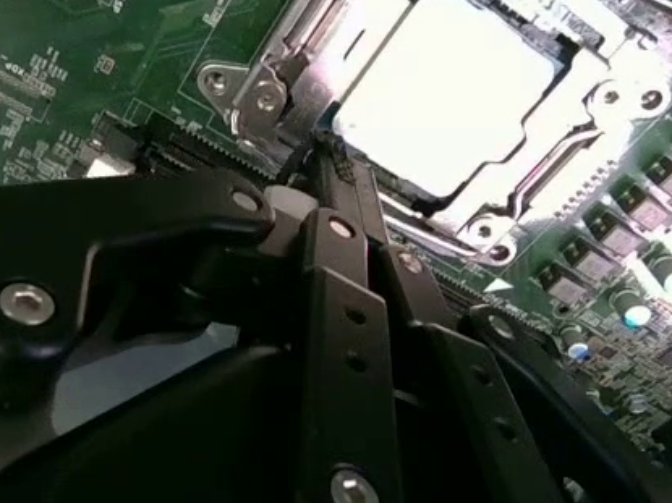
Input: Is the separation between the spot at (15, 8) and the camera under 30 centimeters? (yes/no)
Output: yes
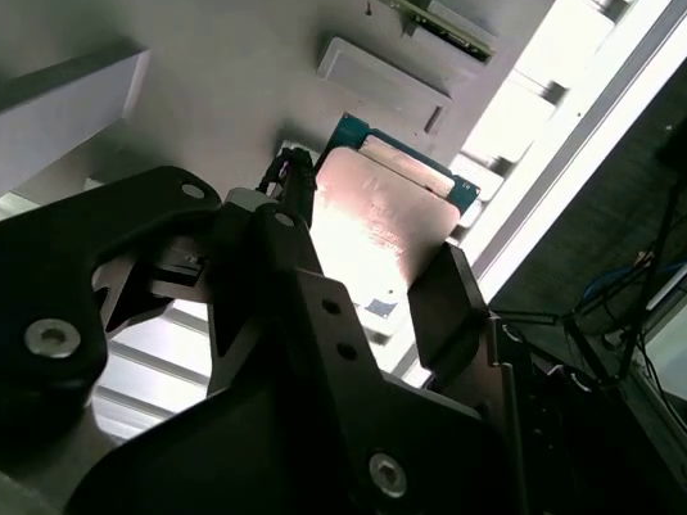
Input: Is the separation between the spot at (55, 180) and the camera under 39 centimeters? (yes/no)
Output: yes
